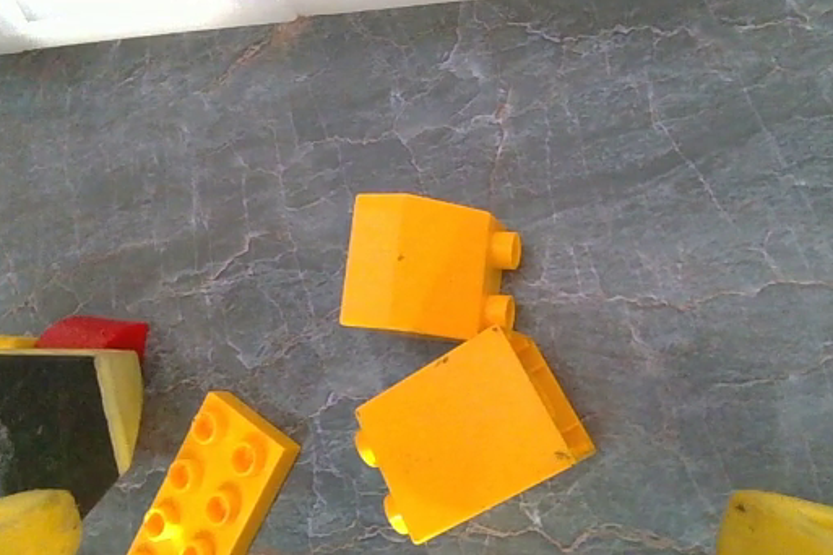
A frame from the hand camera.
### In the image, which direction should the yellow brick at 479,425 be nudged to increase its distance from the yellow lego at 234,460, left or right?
Right

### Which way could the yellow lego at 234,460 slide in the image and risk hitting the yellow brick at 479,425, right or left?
Right

